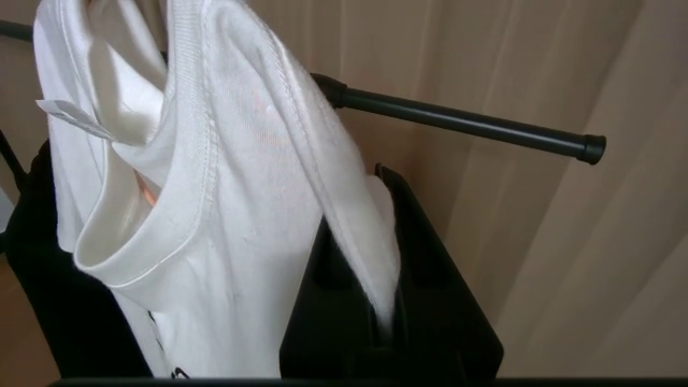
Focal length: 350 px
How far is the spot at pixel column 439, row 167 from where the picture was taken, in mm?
635 mm

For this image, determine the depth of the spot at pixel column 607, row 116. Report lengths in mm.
484 mm

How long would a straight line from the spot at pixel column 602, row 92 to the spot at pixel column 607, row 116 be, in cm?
3.7 cm

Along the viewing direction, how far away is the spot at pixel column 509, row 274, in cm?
70.8 cm

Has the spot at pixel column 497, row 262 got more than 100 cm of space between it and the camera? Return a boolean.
False

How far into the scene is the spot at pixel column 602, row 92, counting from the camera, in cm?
47.1 cm

